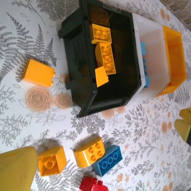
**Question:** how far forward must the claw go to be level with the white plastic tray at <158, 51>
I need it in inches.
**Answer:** Around 12.9 inches

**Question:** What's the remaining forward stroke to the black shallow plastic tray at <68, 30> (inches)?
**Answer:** Around 7.7 inches

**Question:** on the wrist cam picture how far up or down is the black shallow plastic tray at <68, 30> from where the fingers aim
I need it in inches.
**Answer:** Up: 2.3 inches

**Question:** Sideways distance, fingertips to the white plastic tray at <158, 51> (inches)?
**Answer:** Right: 4.5 inches

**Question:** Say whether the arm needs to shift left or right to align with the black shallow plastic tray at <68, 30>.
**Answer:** Left

